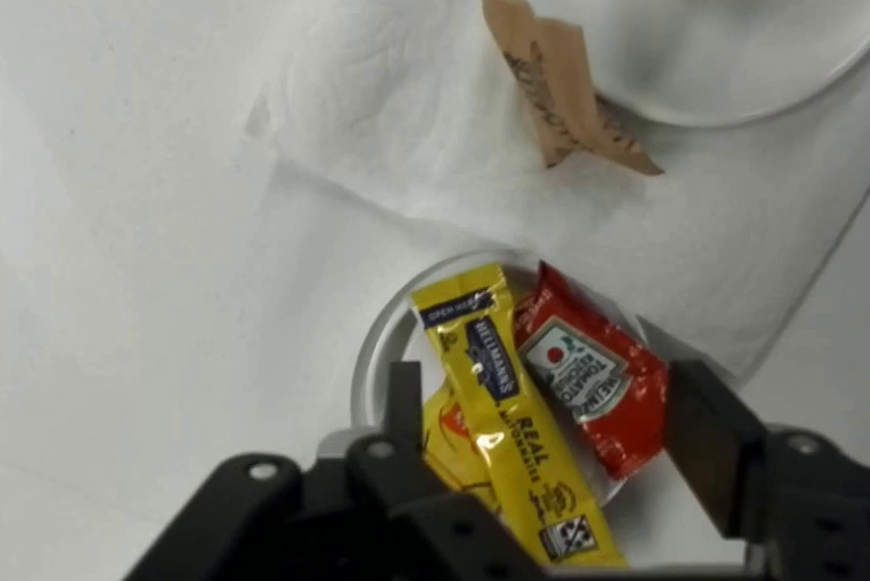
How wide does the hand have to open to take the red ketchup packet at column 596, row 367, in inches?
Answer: Best guess: 1 inch.
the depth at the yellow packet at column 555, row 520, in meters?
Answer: It's 0.22 meters away.
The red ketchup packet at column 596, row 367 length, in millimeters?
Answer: Around 61 millimeters, longest side.
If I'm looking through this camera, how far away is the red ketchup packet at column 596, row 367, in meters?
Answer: 0.22 meters.
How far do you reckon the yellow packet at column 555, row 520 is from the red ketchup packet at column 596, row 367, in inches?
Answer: About 2 inches.
